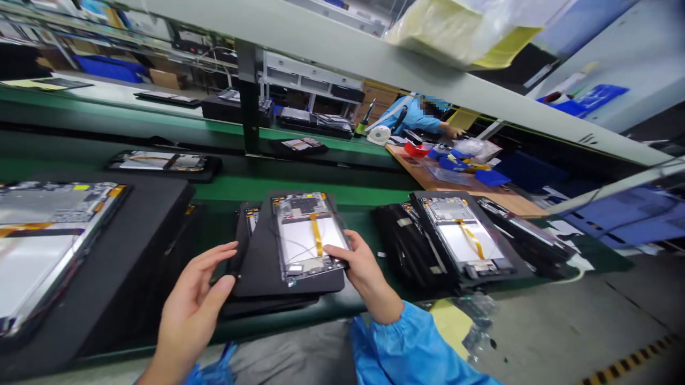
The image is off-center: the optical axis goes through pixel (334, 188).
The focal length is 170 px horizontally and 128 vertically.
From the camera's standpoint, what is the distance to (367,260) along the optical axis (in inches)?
10.31

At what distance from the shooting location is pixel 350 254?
0.892 ft

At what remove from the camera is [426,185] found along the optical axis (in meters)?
0.775

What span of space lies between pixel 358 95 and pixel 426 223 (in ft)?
9.857

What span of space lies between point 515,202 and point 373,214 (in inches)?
34.28

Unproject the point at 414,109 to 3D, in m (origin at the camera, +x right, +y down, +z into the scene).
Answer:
(0.618, -0.816, 1.290)

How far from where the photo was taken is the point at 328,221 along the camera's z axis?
1.073 ft

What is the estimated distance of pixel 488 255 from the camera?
1.029 feet

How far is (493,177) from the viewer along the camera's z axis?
3.208 ft

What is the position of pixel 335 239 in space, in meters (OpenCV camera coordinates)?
(0.001, 0.122, 0.303)

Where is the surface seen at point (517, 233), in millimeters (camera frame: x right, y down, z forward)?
(435, 140, 393)

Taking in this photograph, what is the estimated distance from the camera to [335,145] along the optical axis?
0.936 m

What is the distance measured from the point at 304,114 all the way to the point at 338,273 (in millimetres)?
1125

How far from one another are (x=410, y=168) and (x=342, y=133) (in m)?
0.504

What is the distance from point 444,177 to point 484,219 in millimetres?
571

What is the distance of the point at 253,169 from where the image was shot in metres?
0.619

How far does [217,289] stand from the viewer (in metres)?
0.171
